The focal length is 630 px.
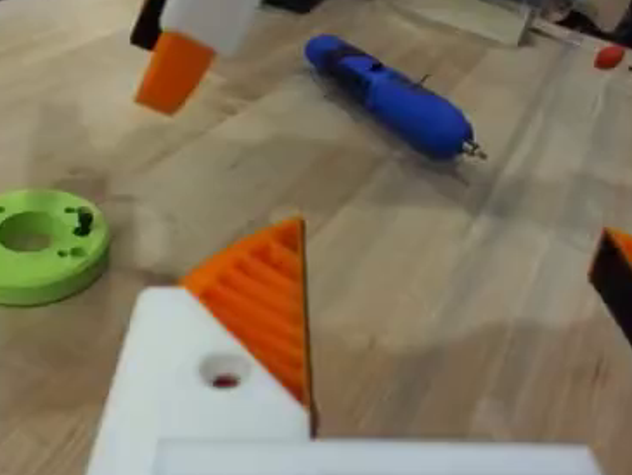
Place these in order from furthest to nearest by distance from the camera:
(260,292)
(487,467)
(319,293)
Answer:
(319,293) > (260,292) > (487,467)

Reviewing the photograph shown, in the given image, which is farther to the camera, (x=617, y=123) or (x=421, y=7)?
(x=421, y=7)

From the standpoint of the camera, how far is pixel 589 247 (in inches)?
19.38

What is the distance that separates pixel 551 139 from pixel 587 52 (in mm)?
291

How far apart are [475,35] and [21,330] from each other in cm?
67.9

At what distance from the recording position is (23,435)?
0.967 ft

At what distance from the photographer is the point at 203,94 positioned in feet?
1.880

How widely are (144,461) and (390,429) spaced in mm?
237

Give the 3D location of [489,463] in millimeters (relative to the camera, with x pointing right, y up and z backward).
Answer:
(28, -36, -103)

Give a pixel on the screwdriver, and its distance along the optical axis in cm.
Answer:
(388, 92), 56.4 cm

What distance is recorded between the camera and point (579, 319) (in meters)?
0.424

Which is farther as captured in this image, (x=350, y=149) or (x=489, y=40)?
(x=489, y=40)

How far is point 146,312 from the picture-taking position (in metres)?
0.145

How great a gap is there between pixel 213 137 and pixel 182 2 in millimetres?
240

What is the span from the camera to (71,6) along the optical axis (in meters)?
0.673

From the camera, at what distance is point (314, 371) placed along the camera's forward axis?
1.160ft

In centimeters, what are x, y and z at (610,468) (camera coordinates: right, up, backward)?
(15.5, -12.2, -33.8)

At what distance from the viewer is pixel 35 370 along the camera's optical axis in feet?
1.058
